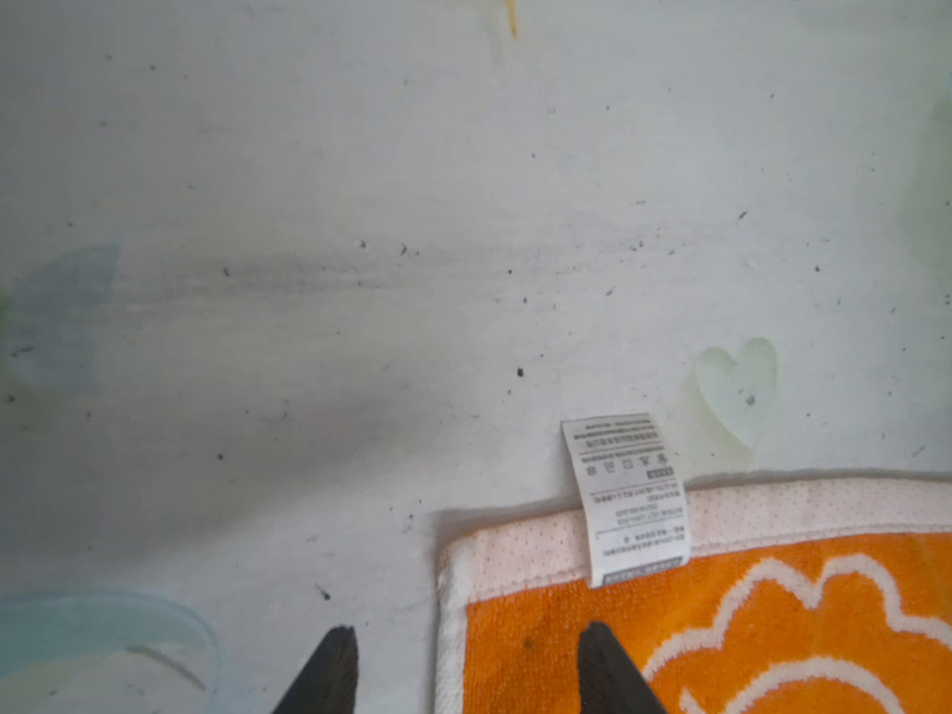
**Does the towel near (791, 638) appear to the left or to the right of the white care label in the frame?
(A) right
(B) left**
(A) right

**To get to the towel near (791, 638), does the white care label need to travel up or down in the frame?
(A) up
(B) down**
(B) down

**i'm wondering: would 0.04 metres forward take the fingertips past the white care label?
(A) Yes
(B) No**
(B) No

